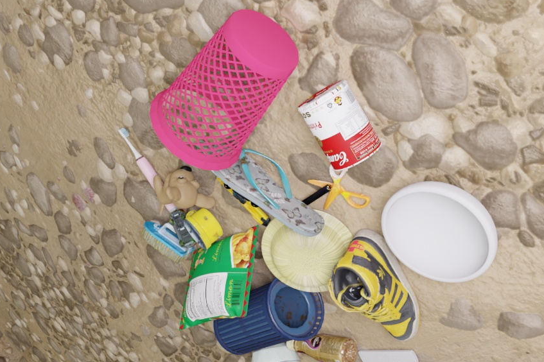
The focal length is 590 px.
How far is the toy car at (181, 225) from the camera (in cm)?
135.3
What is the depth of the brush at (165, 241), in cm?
141.2
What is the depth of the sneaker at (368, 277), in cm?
105.5
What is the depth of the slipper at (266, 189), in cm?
106.9
